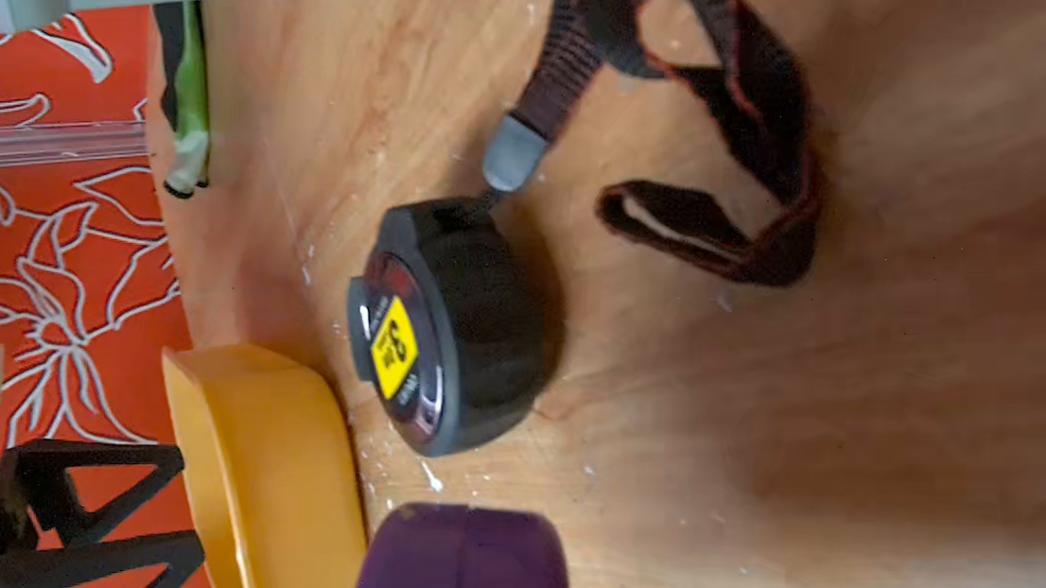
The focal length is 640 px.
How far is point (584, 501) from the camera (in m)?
0.169
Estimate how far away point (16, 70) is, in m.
0.737
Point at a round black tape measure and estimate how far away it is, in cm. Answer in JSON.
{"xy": [447, 320], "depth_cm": 14.4}
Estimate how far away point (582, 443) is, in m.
0.166
